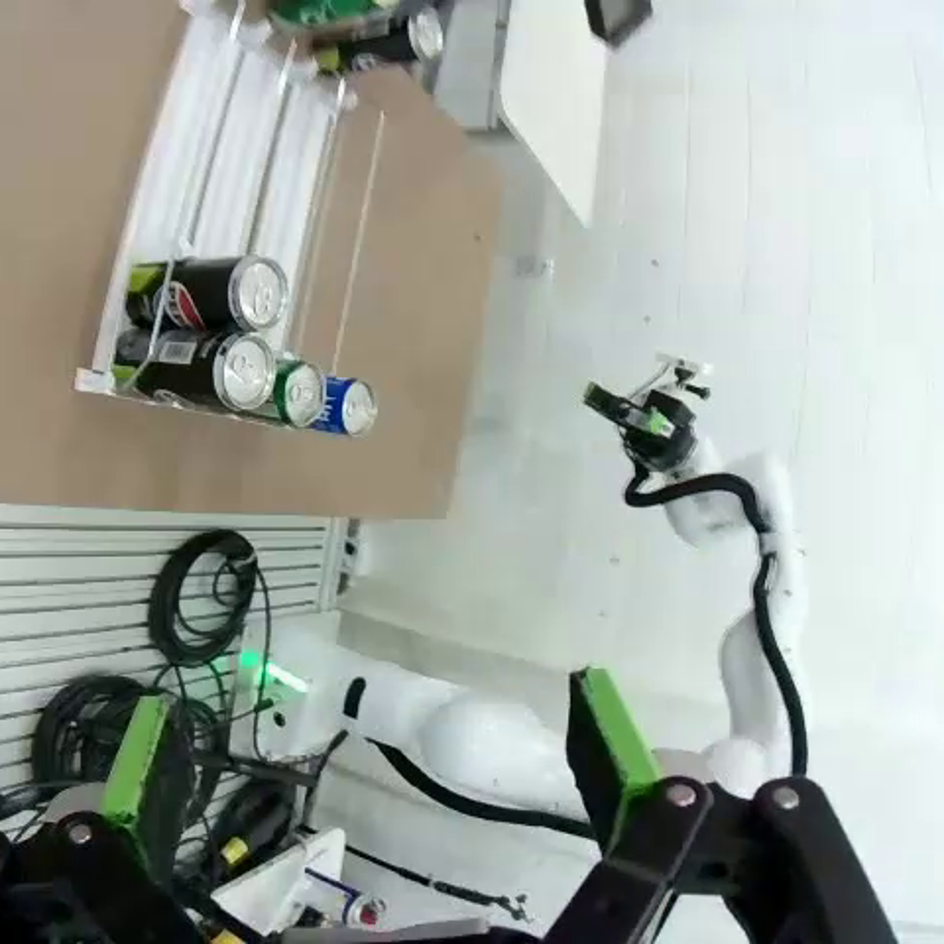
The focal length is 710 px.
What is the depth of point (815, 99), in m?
1.686
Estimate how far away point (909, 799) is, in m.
1.461
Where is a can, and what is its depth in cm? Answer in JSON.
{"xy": [349, 413], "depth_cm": 61.8}
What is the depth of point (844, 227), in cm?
166.5
